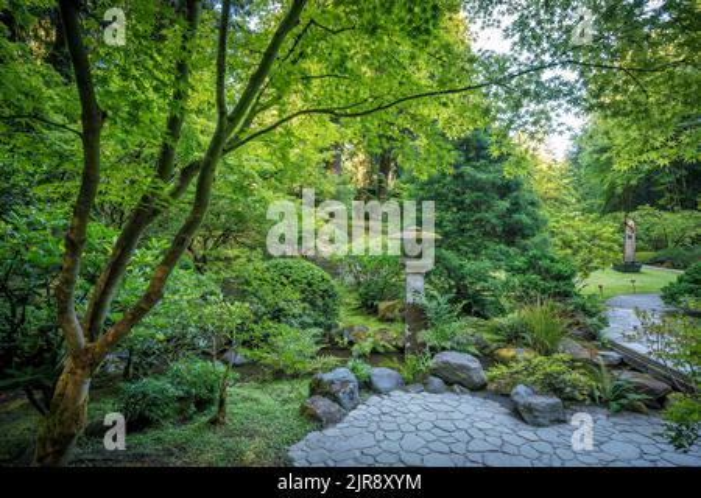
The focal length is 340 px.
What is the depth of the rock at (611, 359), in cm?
504.1
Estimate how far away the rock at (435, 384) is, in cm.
466.4
